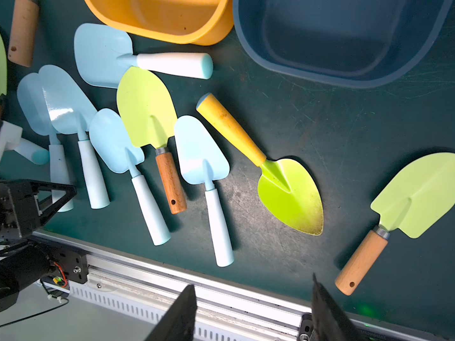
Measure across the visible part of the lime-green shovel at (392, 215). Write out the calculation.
Physical size ~ 6.9 cm
Edge pixels: (376, 197), (413, 238)
Apparent size = sqrt((413 - 376)**2 + (238 - 197)**2) = 55 px
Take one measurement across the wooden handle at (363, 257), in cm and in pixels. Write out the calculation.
Physical size ~ 8.1 cm
Edge pixels: (340, 291), (379, 235)
Apparent size = sqrt((379 - 340)**2 + (291 - 235)**2) = 68 px
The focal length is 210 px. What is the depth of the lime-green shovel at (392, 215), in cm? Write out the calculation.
Depth = focal length * physical size / apparent size = 210 * 6.9 / 55 = 26.3 cm
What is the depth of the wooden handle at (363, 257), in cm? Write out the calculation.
Depth = focal length * physical size / apparent size = 210 * 8.1 / 68 = 25.0 cm
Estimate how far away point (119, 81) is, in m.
0.292
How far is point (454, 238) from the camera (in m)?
0.254
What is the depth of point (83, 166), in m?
0.328
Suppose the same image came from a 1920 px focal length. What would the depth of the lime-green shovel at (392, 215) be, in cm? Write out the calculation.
Depth = focal length * physical size / apparent size = 1920 * 6.9 / 55 = 240.9 cm
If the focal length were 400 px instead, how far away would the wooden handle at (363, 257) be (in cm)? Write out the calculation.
Depth = focal length * physical size / apparent size = 400 * 8.1 / 68 = 47.6 cm
